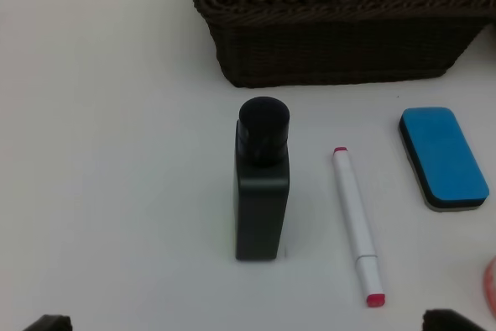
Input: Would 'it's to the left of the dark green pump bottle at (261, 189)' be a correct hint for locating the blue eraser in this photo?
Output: No.
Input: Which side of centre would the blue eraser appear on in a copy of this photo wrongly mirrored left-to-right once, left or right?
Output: Left.
